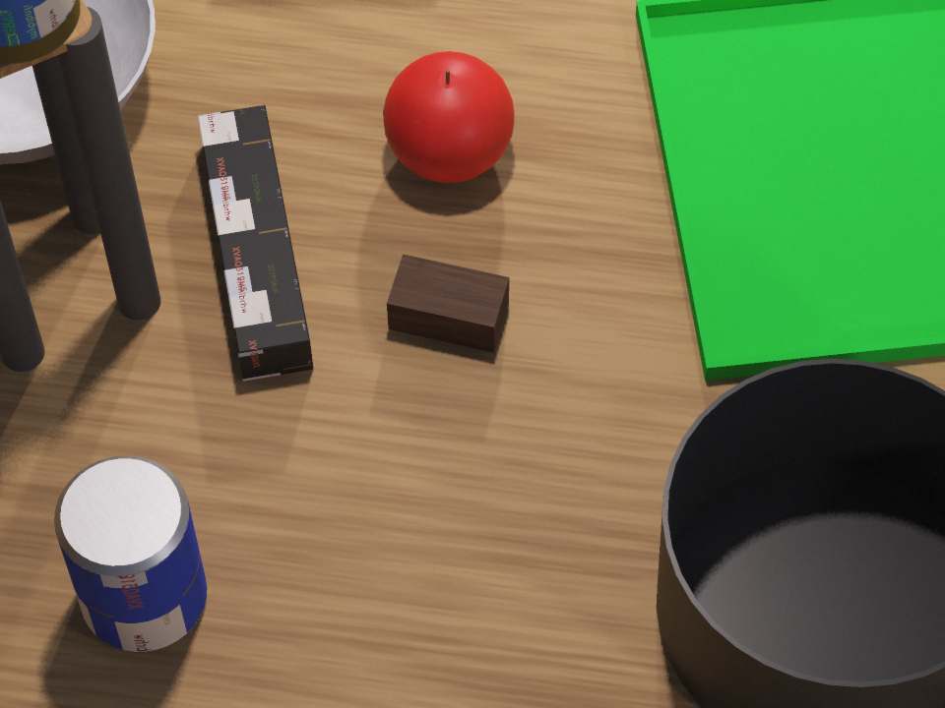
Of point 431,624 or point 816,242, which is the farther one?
point 816,242

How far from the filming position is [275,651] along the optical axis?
4.817 feet

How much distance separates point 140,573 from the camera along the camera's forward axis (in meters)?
1.379

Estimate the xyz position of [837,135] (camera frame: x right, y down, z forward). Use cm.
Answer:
(23.7, -14.2, 164.8)

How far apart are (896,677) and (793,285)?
0.269m

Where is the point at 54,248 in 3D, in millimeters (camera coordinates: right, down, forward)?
(-265, -67, 1611)

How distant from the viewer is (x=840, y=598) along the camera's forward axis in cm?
147.8

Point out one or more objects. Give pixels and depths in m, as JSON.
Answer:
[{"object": "box", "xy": [255, 244], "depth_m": 1.570}]

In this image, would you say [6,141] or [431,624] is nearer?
[431,624]

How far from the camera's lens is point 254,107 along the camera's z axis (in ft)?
5.324

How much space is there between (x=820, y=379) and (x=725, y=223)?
198 mm

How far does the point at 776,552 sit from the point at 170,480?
1.182ft

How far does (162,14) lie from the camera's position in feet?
5.597

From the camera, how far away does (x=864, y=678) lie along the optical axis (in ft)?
4.766

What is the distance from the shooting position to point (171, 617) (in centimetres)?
143.9

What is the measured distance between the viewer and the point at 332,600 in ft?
4.870

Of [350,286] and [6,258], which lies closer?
[6,258]

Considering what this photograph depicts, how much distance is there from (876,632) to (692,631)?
0.141 meters
